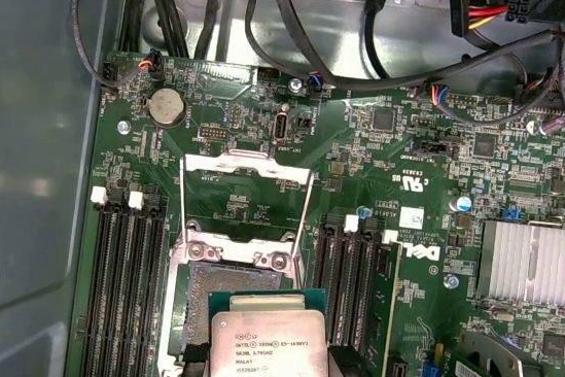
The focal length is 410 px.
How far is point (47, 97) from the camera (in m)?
0.184
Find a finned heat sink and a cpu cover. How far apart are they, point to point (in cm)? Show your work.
Finned heat sink: at (528, 263), depth ≈ 21.5 cm
Cpu cover: at (247, 163), depth ≈ 22.8 cm
Offset across the image ≈ 15.9 cm
Depth offset = 22.8 − 21.5 = 1.3 cm
Total distance = √(offset across the image² + depth offset²) = √(15.9² + 1.3²) = 16.0 cm
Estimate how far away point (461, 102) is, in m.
0.229
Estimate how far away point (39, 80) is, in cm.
17.5
